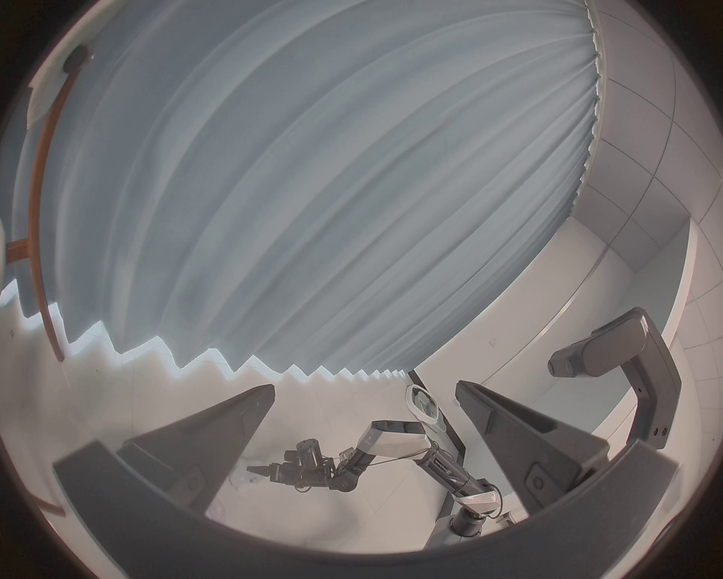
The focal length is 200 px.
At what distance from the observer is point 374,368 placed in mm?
1393

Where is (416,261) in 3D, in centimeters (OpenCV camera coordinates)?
(20.8, -11.6, 71.5)

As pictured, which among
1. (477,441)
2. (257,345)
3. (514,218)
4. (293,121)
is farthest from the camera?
(477,441)

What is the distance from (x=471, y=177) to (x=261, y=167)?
1.999 ft

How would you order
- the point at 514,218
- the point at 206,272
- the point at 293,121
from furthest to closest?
the point at 514,218 > the point at 206,272 > the point at 293,121

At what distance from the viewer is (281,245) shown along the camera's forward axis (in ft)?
1.557

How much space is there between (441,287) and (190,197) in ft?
3.324

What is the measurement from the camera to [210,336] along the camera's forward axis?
55.9 cm

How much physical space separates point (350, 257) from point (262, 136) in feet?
1.198

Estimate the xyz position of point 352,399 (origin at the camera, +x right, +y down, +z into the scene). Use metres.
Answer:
(-0.055, 0.648, 1.079)

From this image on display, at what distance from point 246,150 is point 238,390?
0.782 m

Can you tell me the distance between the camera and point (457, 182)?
0.525 metres

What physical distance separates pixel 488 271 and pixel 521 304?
97.7 cm

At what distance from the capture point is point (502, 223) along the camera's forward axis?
807 millimetres

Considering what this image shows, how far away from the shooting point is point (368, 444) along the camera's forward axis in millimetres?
402

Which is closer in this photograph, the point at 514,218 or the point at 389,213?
the point at 389,213

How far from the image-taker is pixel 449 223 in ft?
2.110

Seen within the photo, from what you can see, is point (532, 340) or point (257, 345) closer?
point (257, 345)

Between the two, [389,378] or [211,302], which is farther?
[389,378]

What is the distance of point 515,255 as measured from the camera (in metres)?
1.212

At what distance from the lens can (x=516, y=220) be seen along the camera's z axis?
0.851 m

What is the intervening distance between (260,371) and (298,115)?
2.992 ft

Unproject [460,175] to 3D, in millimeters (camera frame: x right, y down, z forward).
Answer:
(308, -359, 510)
